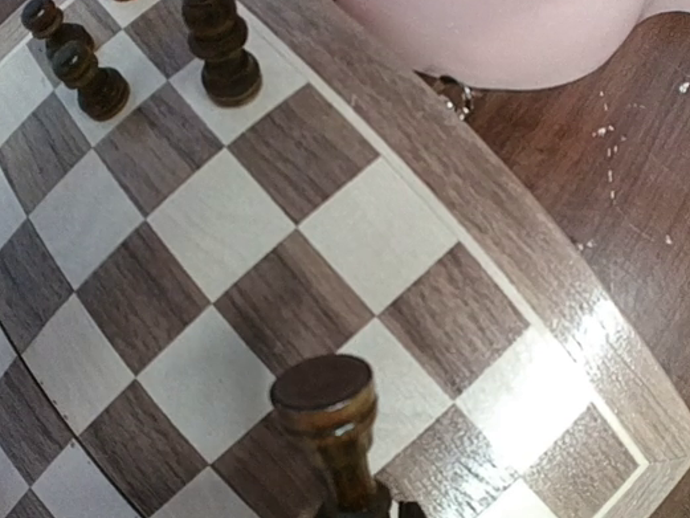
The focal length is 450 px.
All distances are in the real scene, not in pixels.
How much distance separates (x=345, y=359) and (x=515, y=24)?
0.111 m

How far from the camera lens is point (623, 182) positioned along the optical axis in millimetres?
144

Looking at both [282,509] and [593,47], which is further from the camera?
[593,47]

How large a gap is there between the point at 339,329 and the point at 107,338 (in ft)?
0.211

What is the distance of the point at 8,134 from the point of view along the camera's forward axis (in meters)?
0.117

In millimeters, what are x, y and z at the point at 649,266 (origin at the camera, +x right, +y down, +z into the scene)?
(113, 1, 140)

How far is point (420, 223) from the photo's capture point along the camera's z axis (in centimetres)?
11.5

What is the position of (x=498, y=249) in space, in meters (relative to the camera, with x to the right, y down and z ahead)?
(0.041, -0.003, 0.115)

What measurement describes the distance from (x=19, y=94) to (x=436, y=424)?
16.9 cm

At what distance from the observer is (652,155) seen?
0.146m

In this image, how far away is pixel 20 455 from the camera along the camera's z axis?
0.342ft

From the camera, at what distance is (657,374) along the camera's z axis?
11.1cm

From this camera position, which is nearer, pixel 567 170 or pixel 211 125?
pixel 211 125

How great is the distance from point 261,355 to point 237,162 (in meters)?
0.052

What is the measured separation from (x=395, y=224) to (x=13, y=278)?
115 mm

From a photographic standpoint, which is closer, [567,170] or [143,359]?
[143,359]

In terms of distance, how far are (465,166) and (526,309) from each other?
0.139 feet

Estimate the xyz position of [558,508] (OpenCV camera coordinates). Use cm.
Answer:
(6.2, 7.2, 10.5)

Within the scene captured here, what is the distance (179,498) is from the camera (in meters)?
0.104

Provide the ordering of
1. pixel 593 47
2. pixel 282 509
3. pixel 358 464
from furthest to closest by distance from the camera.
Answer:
pixel 593 47
pixel 282 509
pixel 358 464

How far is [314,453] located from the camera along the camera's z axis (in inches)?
2.68

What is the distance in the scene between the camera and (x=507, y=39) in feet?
0.403

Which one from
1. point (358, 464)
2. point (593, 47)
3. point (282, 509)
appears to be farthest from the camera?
point (593, 47)
